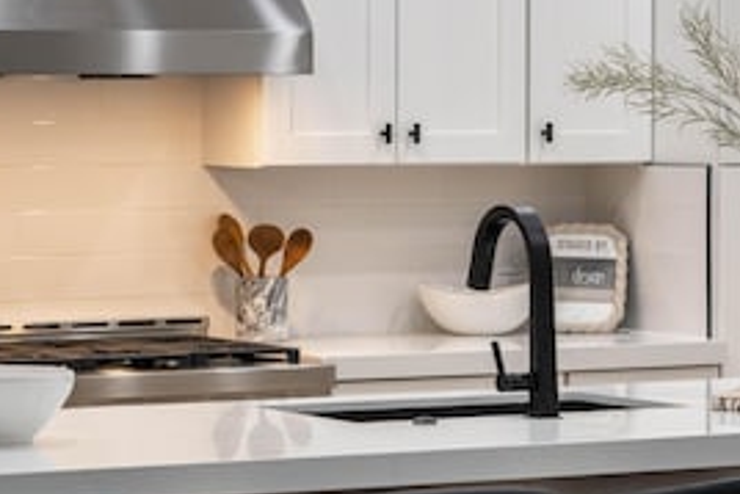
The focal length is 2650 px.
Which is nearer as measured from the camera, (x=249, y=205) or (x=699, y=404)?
(x=699, y=404)

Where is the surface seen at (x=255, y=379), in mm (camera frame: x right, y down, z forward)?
(-255, 295, 5915)

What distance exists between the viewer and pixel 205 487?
3.82 metres

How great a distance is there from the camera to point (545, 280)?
4418 millimetres

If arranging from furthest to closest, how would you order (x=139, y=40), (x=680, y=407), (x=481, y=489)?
1. (x=139, y=40)
2. (x=680, y=407)
3. (x=481, y=489)

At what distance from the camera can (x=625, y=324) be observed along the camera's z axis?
6829 millimetres

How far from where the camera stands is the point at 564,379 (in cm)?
631

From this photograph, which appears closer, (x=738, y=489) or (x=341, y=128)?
(x=738, y=489)

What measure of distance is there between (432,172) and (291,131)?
0.64m

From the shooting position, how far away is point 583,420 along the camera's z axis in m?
4.40

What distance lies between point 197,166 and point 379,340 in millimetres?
628

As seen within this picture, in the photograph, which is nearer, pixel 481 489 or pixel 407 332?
pixel 481 489

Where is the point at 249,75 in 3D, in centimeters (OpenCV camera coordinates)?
(-28, -40, 615)

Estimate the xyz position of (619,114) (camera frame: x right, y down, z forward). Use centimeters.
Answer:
(63, -33, 663)

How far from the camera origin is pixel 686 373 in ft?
21.1

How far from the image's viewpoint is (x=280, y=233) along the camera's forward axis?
6.56 m

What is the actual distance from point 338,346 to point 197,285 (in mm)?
411

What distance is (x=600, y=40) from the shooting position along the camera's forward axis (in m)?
6.57

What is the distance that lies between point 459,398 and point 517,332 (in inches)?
75.2

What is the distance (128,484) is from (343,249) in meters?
3.01

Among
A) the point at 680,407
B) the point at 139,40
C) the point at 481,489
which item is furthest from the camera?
the point at 139,40

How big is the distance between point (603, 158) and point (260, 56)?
1.06 metres

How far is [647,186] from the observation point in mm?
6723
